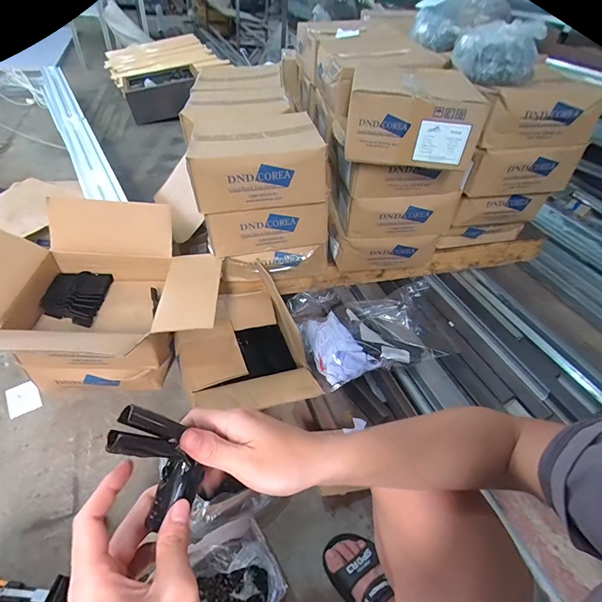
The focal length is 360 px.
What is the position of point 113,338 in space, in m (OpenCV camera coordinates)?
(-0.383, 0.077, 0.734)

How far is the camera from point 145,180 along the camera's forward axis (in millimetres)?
1822

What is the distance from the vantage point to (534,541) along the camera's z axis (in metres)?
0.739

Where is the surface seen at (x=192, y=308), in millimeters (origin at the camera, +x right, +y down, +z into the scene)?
(-248, 17, 822)

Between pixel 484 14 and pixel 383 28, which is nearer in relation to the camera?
pixel 484 14

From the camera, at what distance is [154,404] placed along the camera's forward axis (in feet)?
3.060

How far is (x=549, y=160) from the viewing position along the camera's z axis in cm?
97.9

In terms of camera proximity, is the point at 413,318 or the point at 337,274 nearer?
the point at 413,318

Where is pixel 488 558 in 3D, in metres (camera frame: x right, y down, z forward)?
(0.208, 0.286, 0.400)

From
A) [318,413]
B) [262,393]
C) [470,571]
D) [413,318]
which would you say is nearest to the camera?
[470,571]

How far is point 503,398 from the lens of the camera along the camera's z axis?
0.968 m

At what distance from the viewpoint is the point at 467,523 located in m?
0.401

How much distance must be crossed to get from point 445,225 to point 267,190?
56.6 cm

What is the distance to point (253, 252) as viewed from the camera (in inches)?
38.09

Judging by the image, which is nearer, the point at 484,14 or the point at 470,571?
the point at 470,571

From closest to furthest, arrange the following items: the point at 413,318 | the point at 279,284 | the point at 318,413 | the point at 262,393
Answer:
1. the point at 262,393
2. the point at 318,413
3. the point at 413,318
4. the point at 279,284

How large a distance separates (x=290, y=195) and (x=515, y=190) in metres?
0.649

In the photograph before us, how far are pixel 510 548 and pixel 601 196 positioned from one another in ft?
7.414

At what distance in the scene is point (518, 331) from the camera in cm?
111.3

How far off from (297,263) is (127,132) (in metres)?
1.836

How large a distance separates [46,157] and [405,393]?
2.070 m

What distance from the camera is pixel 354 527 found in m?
0.747

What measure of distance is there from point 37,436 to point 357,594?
2.562ft
